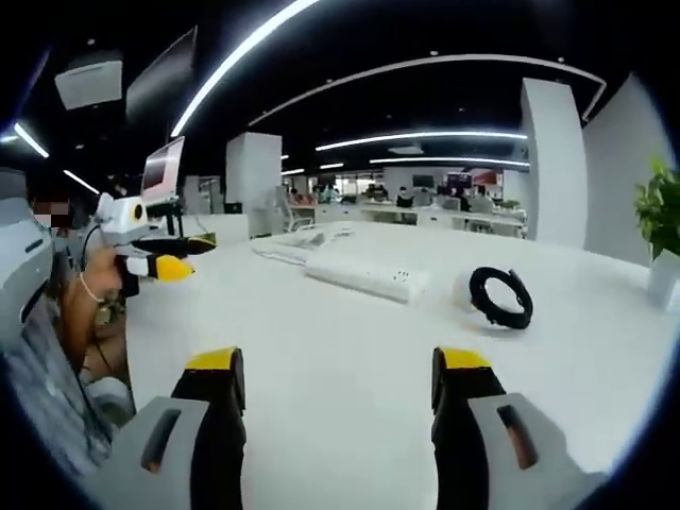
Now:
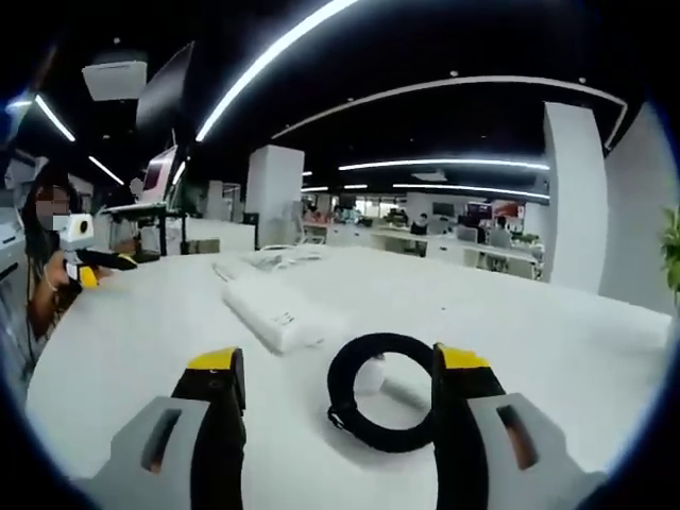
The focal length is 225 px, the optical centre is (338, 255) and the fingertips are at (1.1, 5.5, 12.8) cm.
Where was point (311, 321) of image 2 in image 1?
[414, 276]
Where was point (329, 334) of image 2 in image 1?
[426, 286]
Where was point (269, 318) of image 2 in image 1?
[384, 279]
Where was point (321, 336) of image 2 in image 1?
[423, 287]
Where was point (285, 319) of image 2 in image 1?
[402, 276]
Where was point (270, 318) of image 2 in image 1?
[385, 279]
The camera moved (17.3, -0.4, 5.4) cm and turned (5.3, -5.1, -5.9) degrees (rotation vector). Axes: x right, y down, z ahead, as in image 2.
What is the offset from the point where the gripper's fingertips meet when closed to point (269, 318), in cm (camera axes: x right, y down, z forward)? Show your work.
Same point in image 1: (384, 279)
Lens distortion: small
With the camera's turn undone = (384, 279) rotated by (-5.3, 5.1, 5.9) degrees = (402, 307)
Parallax in x = 402 − 269 = 133 px
Pixels from centre = 402 − 338 = 64 px
Depth = (focal length × move right − pixels from centre × move ahead) ÷ parallax = (225 × 17.3 − 64 × 5.4) ÷ 133 = (3892.5 − 345.6) ÷ 133 = 3546.9 ÷ 133 = 26.7 cm
Right of the camera ≈ -8.6 cm
Down from the camera ≈ 7.9 cm
From the fingertips = (right, down, depth) − fingertips = (-8.6, 7.9, 26.7) − (1.1, 5.5, 12.8) = (-9.7, 2.4, 13.9) cm
Between the fingers? no
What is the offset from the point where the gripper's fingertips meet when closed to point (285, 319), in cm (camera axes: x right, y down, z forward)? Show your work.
Same point in image 1: (402, 276)
Lens distortion: small
With the camera's turn undone = (402, 276) rotated by (-5.3, 5.1, 5.9) degrees = (422, 306)
Parallax in x = 422 − 285 = 137 px
Pixels from centre = 422 − 338 = 84 px
Depth = (focal length × move right − pixels from centre × move ahead) ÷ parallax = (225 × 17.3 − 84 × 5.4) ÷ 137 = (3892.5 − 453.6) ÷ 137 = 3438.9 ÷ 137 = 25.1 cm
Right of the camera ≈ -6.2 cm
Down from the camera ≈ 7.5 cm
From the fingertips = (right, down, depth) − fingertips = (-6.2, 7.5, 25.1) − (1.1, 5.5, 12.8) = (-7.3, 2.0, 12.3) cm
Between the fingers? no
